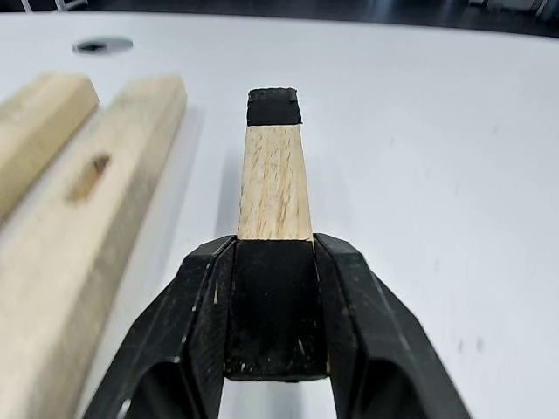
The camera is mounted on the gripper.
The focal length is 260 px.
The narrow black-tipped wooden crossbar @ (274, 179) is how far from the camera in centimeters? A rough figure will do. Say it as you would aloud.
eleven centimetres
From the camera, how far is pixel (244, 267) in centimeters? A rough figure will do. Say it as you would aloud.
nine centimetres
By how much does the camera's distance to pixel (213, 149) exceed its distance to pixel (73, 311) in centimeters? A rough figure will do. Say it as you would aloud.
ten centimetres
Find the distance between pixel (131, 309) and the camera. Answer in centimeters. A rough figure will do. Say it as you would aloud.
eleven centimetres
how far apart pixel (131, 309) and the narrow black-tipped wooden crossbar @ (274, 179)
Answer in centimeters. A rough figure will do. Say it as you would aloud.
eight centimetres
